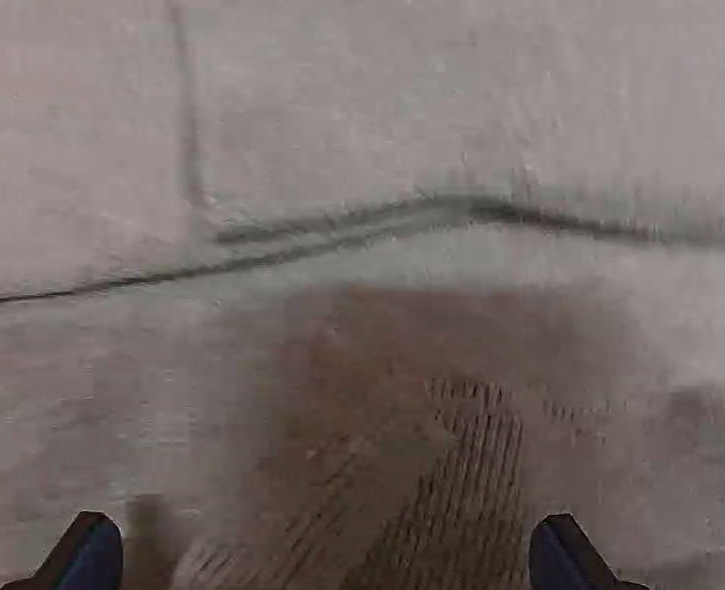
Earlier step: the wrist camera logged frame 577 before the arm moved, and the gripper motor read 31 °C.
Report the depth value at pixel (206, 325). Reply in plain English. In this image, the depth of pixel (206, 325) is roughly 14.9 centimetres.
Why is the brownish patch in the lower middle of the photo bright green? The patch in the lower middle isn't bright green; it is a dull reddish brown.
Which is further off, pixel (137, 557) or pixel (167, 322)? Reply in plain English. Of pixel (137, 557) and pixel (167, 322), the more distant from the viewpoint is pixel (167, 322).
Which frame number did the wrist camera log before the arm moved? Frame 577
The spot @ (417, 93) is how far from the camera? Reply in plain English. The distance from the camera to the spot @ (417, 93) is 15.5 centimetres.
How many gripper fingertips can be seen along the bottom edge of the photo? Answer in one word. Two
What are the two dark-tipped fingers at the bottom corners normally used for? Gripping and picking up objects
